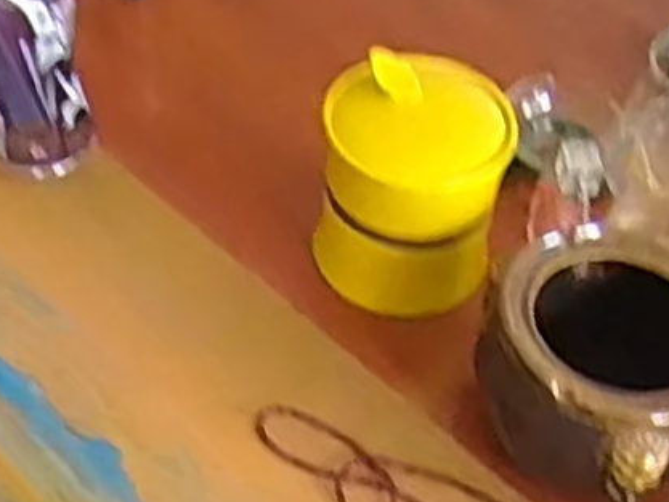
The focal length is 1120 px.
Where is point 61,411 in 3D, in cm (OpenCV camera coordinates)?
(-15.2, 8.9, 61.7)

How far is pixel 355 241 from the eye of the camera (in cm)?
67.4

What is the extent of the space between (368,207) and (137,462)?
191 mm

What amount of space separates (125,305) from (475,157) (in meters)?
0.224

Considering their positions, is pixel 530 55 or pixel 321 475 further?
pixel 530 55

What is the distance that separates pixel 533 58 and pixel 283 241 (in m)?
0.242

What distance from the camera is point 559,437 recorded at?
548mm

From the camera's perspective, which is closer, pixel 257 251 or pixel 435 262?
pixel 435 262

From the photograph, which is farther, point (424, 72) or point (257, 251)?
point (257, 251)

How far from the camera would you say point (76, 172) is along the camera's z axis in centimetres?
73.8

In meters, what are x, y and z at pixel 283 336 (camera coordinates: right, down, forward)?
(-0.031, 0.051, 0.666)

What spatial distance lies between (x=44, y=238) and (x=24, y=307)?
0.176 ft

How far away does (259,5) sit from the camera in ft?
2.998

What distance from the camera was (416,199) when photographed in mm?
623

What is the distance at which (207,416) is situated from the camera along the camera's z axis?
2.037 feet

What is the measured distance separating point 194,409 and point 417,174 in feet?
0.593

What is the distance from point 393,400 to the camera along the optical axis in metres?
0.638

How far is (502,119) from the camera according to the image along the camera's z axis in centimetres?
63.7

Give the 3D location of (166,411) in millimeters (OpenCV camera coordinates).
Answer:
(-94, 90, 622)

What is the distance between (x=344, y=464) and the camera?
1.982 feet

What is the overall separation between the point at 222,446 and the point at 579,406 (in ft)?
0.651
